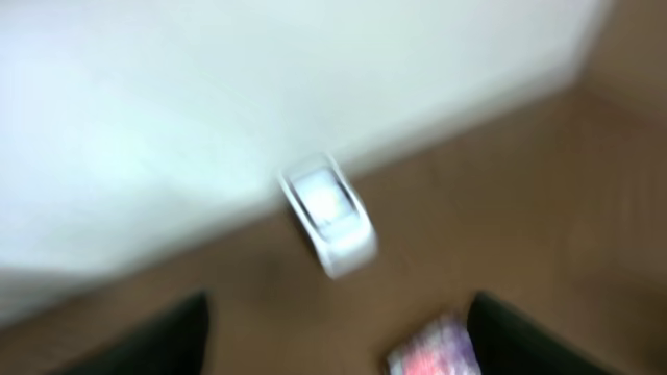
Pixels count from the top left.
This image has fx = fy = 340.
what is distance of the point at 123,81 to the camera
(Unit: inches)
The point at 123,81 sits about 13.9 in away.

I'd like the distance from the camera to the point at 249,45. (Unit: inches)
That's 15.8 in.

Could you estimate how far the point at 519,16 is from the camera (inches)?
Looks like 25.3 in.

